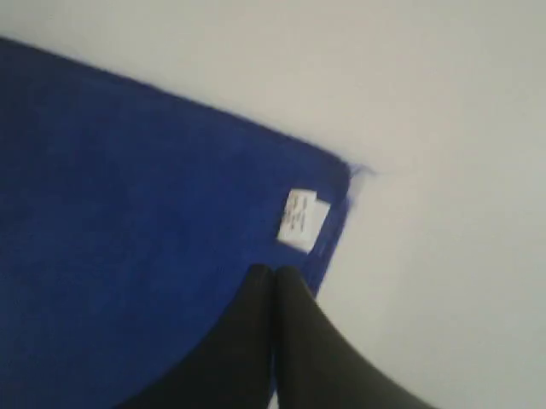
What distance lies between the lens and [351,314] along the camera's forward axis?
0.199 m

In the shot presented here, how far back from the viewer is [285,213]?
0.690ft

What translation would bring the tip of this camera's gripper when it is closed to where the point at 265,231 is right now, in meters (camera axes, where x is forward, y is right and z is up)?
(0.088, -0.002, 0.010)

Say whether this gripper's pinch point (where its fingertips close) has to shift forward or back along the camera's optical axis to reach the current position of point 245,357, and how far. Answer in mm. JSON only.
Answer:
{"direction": "back", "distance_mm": 48}

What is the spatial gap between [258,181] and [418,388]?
121mm

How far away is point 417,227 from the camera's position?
20.4 cm

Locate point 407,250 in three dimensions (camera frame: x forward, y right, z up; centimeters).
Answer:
(20.2, 6.5, -3.0)

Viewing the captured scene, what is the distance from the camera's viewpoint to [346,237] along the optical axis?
8.13 inches

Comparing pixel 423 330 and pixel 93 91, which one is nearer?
pixel 423 330

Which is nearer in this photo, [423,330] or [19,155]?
[423,330]

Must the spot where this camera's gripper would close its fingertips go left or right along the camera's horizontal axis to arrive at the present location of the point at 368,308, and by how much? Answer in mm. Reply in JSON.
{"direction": "right", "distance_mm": 46}

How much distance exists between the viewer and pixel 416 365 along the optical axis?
0.631 ft

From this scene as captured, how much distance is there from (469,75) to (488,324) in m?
0.123

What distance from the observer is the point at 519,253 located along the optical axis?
19.7cm

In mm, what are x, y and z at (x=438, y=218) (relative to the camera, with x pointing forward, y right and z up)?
(204, 81, -15)

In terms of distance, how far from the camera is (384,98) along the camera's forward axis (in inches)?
8.66

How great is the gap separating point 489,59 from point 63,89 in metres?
0.229

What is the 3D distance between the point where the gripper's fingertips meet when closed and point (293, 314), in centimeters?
3.2

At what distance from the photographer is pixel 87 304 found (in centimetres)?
20.7

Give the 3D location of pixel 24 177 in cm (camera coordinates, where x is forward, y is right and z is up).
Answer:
(22.3, -13.0, 0.5)

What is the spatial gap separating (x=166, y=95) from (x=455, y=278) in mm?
173

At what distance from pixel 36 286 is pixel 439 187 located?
20.5cm

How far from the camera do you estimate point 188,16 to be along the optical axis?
0.794 feet

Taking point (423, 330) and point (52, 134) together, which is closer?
point (423, 330)

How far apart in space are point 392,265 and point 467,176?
0.057 metres
